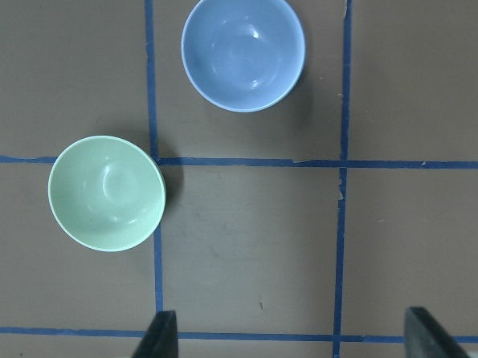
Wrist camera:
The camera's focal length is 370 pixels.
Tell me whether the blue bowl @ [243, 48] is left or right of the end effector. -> Left.
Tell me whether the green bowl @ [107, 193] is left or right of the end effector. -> Left.
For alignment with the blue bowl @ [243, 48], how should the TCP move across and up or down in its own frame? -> Left 34 mm / up 186 mm.
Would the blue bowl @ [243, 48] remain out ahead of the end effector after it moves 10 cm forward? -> Yes.
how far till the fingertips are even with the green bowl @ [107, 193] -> About 310 mm.
